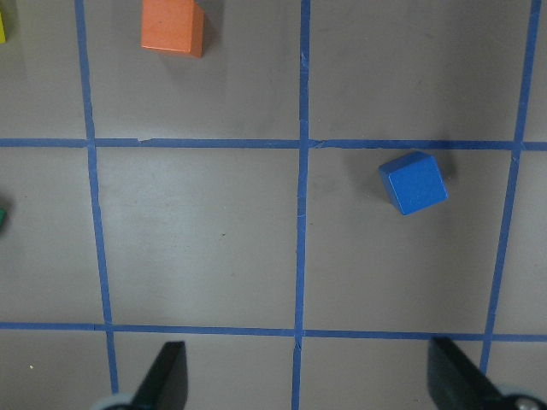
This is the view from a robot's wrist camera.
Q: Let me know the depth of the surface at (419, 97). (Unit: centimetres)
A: Approximately 43.3 centimetres
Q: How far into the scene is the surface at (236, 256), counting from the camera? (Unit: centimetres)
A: Approximately 48.4 centimetres
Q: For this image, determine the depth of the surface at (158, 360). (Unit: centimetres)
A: Approximately 12.9 centimetres
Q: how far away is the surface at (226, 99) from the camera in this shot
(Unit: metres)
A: Approximately 0.441 metres
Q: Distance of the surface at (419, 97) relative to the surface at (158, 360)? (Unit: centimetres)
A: Approximately 39.7 centimetres
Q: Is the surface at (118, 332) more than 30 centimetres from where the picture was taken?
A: Yes
